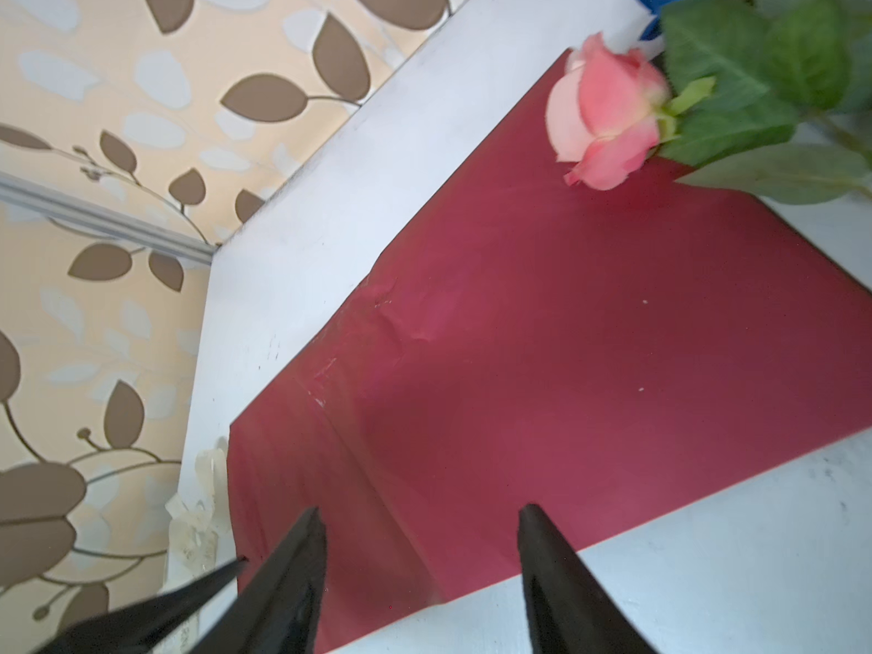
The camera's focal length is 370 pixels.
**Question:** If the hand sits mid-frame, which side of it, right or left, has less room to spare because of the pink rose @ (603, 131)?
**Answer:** Right

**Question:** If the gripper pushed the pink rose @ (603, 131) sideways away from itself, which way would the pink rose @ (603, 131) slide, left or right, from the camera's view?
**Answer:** Right

